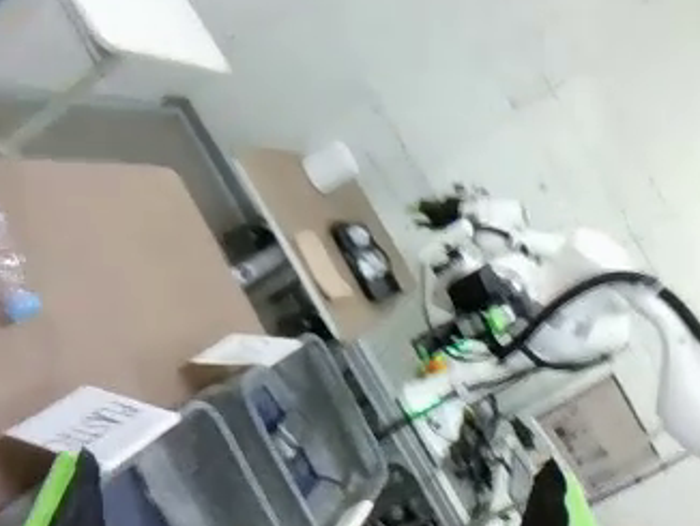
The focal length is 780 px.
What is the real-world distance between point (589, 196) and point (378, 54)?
116.5 centimetres

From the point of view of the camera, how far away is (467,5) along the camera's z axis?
3.443m

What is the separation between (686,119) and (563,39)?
2.153 feet

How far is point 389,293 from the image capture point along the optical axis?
8.330 feet

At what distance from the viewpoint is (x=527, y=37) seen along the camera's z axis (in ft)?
11.177

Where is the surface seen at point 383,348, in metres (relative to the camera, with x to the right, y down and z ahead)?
(0.098, 0.247, 2.244)

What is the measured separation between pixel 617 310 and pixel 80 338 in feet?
2.334

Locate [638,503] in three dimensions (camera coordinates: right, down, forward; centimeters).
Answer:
(131.8, 105.6, 323.3)

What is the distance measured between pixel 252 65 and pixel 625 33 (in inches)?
69.34

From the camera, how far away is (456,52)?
349.1cm

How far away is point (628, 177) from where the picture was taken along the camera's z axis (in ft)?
11.072

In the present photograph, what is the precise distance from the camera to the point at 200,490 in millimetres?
743

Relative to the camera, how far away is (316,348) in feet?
3.489

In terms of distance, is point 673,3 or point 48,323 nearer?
point 48,323

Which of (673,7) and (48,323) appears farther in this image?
(673,7)

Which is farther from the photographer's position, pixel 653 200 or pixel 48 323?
pixel 653 200

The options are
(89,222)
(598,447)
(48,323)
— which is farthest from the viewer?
(598,447)

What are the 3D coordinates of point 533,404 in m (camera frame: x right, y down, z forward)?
(0.722, 0.544, 2.953)

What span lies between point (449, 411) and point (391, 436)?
0.174 metres

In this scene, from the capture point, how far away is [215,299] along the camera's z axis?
109.8cm

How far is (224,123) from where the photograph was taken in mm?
3747

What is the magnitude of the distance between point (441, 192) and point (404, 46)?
0.700 metres

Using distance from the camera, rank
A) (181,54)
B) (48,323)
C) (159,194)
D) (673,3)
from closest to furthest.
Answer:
1. (48,323)
2. (159,194)
3. (181,54)
4. (673,3)
